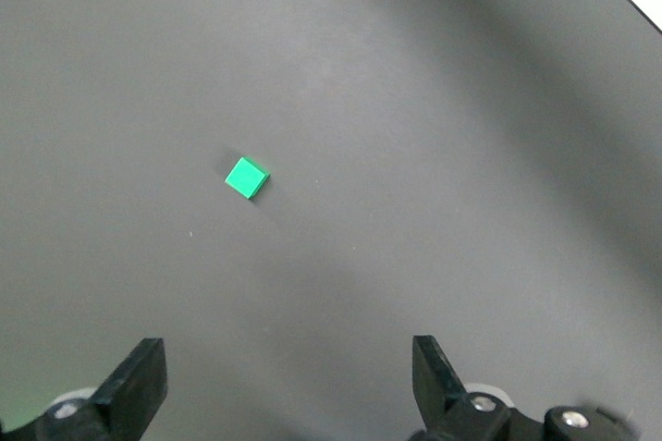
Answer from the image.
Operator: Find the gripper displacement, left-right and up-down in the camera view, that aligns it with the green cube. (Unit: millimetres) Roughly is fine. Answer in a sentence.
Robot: I'd say 77 mm left and 64 mm up.
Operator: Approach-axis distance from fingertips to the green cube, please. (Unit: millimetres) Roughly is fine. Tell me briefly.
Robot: Around 361 mm to go.
